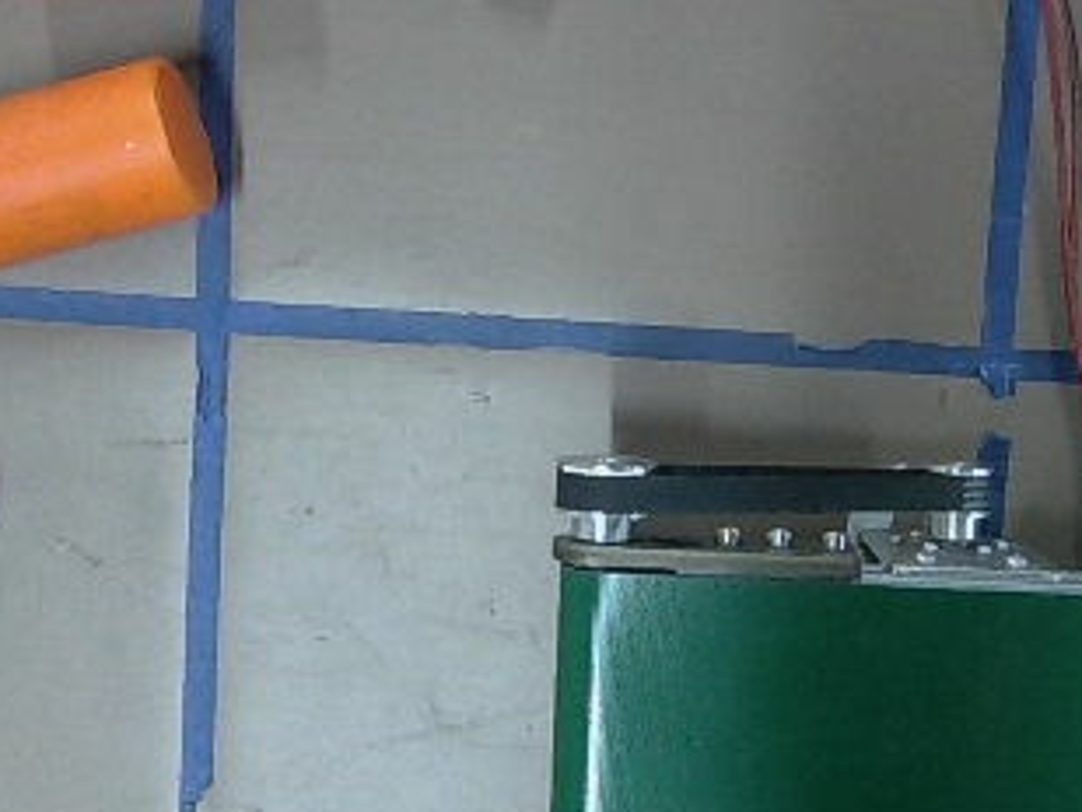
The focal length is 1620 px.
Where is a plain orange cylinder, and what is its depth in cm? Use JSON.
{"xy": [103, 155], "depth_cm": 45.1}
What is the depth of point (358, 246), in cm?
49.3
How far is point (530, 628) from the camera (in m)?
0.504
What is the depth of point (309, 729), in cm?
50.8
